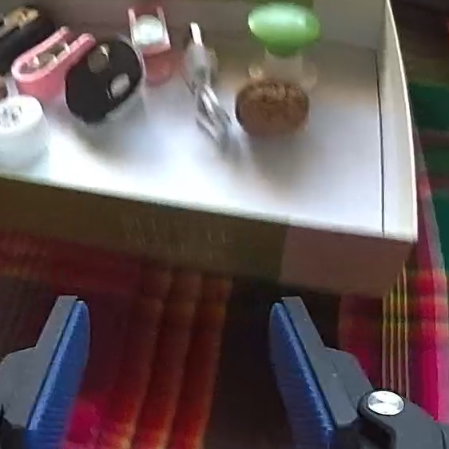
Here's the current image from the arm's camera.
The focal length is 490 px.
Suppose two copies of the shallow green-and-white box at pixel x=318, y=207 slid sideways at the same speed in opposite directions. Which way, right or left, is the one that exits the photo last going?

left

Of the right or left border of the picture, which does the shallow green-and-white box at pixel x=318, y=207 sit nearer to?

right

